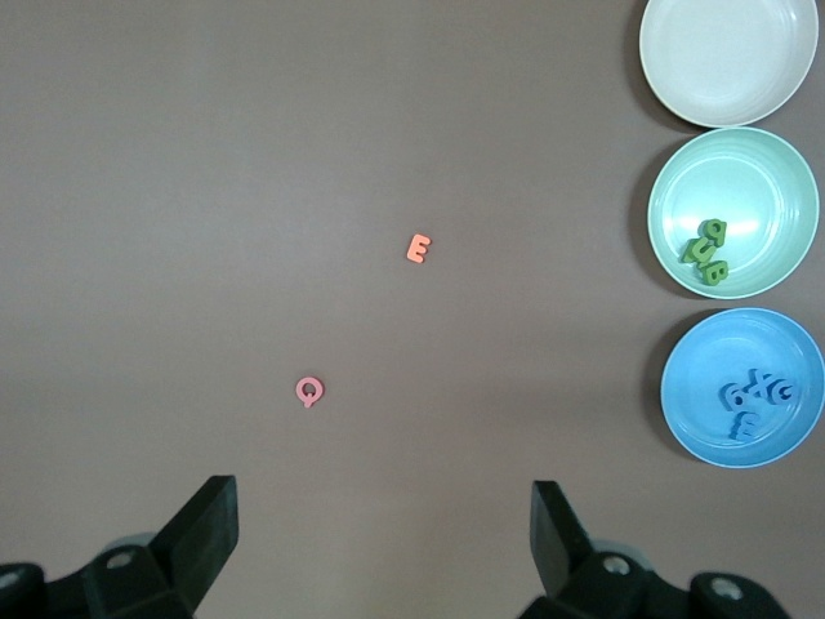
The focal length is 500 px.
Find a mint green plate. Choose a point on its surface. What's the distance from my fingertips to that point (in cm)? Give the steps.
Where the fingertips would meet: pixel (385, 504), depth ≈ 16.4 cm
Mint green plate: pixel (740, 177), depth ≈ 59.1 cm
Forward = object depth - fingertip depth = 59.1 - 16.4 = 42.7 cm
Right of the fingertips ≈ 39.7 cm
Down from the fingertips ≈ -22.7 cm
Distance = sqrt(forward^2 + right^2 + down^2) = sqrt(42.7^2 + 39.7^2 + (-22.7)^2) = 62.6 cm
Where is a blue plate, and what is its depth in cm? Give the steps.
Location: (743, 381)
Edge pixels: (743, 308), (743, 467)
Size in the image = 467 - 308 = 159 px
Physical size ≈ 19.5 cm
Depth = focal length * physical size / size in the image = 500 * 19.5 / 159 = 61.3 cm
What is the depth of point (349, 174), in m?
0.604
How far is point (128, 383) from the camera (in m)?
0.634
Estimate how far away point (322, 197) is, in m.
0.607
